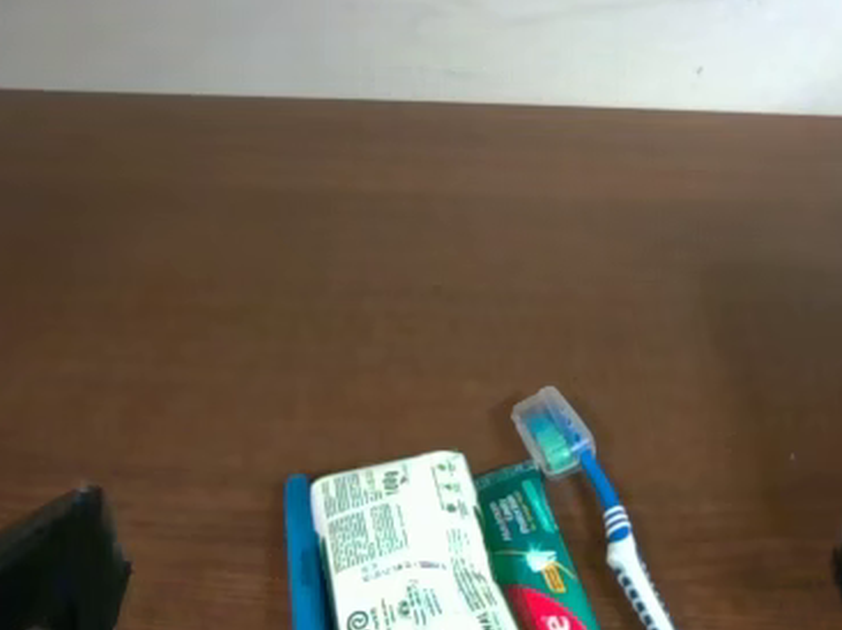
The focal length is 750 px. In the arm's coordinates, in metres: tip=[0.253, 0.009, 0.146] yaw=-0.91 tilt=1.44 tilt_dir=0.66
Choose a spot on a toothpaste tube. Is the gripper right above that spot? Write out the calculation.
Toothpaste tube: pixel (534, 569)
Going straight down, the gripper lands: below the image
Offset right in the image ≈ 0.019 m
Offset up in the image ≈ 0.089 m
Image right, in the arm's axes = (cos(yaw), sin(yaw)) = (cos(-0.91), sin(-0.91)) = (0.614, -0.790)
Image up, in the arm's axes = (-sin(yaw), cos(yaw)) = (0.790, 0.614)
Move = offset right · image right + offset up · image up = 0.019 · (0.614, -0.790) + 0.089 · (0.790, 0.614) = (0.082, 0.040) m
Goal = tip + move = (0.253, 0.009) + (0.082, 0.040) = (0.335, 0.049) m
Length of the move = √(0.082² + 0.040²) = 0.091 m
Lined up (within 0.02 m)? 0.091 ≥ 0.02, so no
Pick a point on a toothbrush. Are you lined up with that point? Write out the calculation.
Toothbrush: pixel (555, 431)
Going straight down, the gripper lands: below the image
Offset right in the image ≈ 0.030 m
Offset up in the image ≈ 0.154 m
Image right, in the arm's axes = (cos(yaw), sin(yaw)) = (cos(-0.91), sin(-0.91)) = (0.614, -0.790)
Image up, in the arm's axes = (-sin(yaw), cos(yaw)) = (0.790, 0.614)
Move = offset right · image right + offset up · image up = 0.030 · (0.614, -0.790) + 0.154 · (0.790, 0.614) = (0.140, 0.071) m
Goal = tip + move = (0.253, 0.009) + (0.140, 0.071) = (0.393, 0.080) m
Length of the move = √(0.140² + 0.071²) = 0.157 m
Lined up (within 0.02 m)? 0.157 ≥ 0.02, so no
